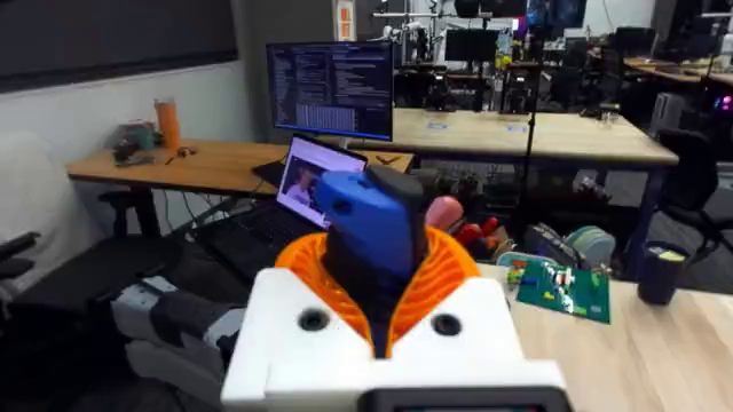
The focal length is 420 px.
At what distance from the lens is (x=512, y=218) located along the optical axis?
225.2 cm

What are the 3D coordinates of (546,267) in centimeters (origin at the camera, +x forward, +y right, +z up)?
(88.7, 37.1, -14.3)

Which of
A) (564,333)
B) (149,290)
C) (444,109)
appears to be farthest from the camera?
(444,109)

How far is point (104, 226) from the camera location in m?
2.01

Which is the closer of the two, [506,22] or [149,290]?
[149,290]

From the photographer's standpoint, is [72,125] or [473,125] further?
[473,125]

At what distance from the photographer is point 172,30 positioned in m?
2.53

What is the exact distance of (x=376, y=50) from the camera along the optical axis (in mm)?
1481

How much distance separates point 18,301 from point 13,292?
6.0 cm

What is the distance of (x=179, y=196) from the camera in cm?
277.9

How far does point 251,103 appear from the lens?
339.2 cm

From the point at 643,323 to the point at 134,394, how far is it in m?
1.77

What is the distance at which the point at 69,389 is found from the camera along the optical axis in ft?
5.45

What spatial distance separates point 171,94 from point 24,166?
1.08 meters

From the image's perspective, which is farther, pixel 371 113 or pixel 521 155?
pixel 521 155

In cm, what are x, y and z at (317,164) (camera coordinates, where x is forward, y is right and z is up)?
(110.4, -14.2, 9.4)

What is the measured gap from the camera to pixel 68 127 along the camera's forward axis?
6.423 ft

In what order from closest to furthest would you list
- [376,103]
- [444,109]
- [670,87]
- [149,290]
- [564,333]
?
[149,290] < [564,333] < [376,103] < [444,109] < [670,87]

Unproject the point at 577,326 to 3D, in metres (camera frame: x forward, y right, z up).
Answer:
(0.724, 0.357, -0.220)

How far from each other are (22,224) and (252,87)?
2.07m

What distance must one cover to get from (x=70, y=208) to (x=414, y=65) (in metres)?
3.07

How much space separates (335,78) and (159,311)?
1288 millimetres

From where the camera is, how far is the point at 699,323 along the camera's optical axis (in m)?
0.72
